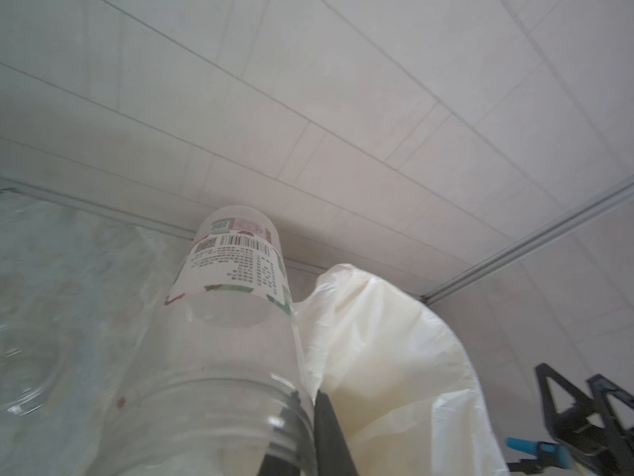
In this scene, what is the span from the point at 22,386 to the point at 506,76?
810mm

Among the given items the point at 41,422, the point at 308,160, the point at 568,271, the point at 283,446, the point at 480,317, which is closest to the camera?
the point at 283,446

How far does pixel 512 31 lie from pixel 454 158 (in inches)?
7.83

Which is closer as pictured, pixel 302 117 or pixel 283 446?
pixel 283 446

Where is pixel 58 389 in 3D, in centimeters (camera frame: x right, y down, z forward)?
(-34.7, 19.0, 33.4)

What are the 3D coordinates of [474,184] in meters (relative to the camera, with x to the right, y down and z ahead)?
(0.353, -0.111, 0.619)

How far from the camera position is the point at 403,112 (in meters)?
0.48

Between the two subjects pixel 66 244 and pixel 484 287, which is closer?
pixel 66 244

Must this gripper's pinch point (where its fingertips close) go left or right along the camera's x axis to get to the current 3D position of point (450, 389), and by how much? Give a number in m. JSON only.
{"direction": "right", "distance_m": 0.180}

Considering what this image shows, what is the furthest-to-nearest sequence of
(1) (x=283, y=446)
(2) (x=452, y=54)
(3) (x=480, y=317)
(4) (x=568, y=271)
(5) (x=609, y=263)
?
1. (3) (x=480, y=317)
2. (4) (x=568, y=271)
3. (5) (x=609, y=263)
4. (2) (x=452, y=54)
5. (1) (x=283, y=446)

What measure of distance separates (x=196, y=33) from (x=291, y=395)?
0.45 m

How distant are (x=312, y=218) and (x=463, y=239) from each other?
449 millimetres

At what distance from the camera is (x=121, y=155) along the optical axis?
48.4 cm

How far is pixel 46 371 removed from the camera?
337mm

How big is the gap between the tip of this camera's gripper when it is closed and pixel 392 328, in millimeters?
338

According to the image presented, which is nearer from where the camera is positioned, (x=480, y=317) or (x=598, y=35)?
(x=598, y=35)

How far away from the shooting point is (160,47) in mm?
376

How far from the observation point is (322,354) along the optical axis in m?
0.24

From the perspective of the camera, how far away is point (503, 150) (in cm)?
55.6

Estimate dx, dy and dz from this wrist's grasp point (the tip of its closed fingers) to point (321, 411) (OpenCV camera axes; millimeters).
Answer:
(5, -5, -13)

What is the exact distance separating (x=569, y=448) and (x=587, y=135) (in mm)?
526

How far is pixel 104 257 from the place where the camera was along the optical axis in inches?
17.88

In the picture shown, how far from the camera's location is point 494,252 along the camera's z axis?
83.9 cm

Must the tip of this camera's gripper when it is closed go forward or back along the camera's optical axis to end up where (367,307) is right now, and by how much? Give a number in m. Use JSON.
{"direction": "forward", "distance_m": 0.296}

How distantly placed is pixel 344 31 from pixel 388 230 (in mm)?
442

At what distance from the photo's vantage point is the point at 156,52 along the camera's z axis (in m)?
0.38

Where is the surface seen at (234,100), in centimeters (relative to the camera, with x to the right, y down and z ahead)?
(-13.5, -20.9, 43.7)
